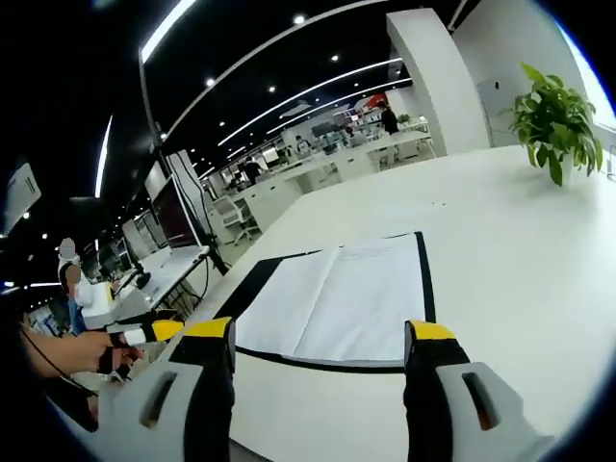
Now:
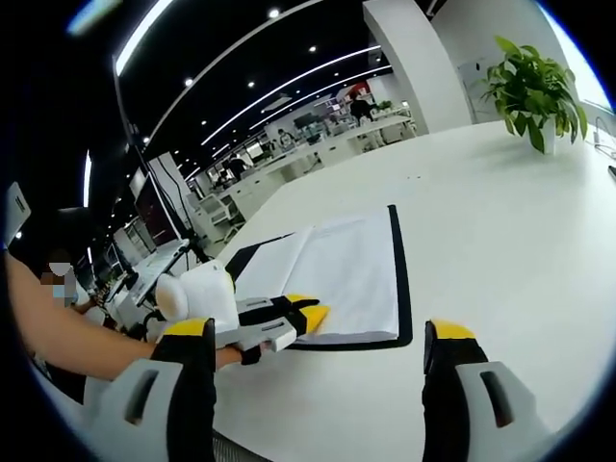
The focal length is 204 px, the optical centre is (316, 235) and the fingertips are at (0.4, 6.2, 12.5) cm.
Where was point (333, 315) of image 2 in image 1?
[364, 339]
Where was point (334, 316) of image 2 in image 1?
[365, 340]
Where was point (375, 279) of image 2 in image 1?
[405, 308]
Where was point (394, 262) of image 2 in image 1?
[422, 290]
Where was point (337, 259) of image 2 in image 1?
[366, 284]
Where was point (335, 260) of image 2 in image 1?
[364, 285]
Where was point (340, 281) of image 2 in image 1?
[370, 307]
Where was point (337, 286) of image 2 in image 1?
[367, 311]
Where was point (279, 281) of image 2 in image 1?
[308, 300]
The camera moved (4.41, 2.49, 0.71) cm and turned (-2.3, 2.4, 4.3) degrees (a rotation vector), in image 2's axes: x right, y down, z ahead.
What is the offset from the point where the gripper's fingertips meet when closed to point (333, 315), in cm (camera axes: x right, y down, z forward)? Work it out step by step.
Match in image 1: (364, 339)
Lens distortion: too large to triangulate
Estimated depth: about 24.3 cm
Right of the camera: about 2.2 cm
Down from the camera: about 10.1 cm
From the fingertips = (right, down, depth) - fingertips = (2.2, 10.1, 24.3) - (0.4, 6.2, 12.5) = (1.8, 3.9, 11.8) cm
Would the fingertips close on that exact spot? no
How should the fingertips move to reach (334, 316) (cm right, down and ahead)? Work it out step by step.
Match in image 1: (365, 340)
Lens distortion: too large to triangulate
Estimated depth: about 24.1 cm
Right of the camera: about 2.3 cm
Down from the camera: about 10.1 cm
From the fingertips = (right, down, depth) - fingertips = (2.3, 10.1, 24.1) - (0.4, 6.2, 12.5) = (1.9, 3.9, 11.6) cm
Would the fingertips close on that exact spot? no
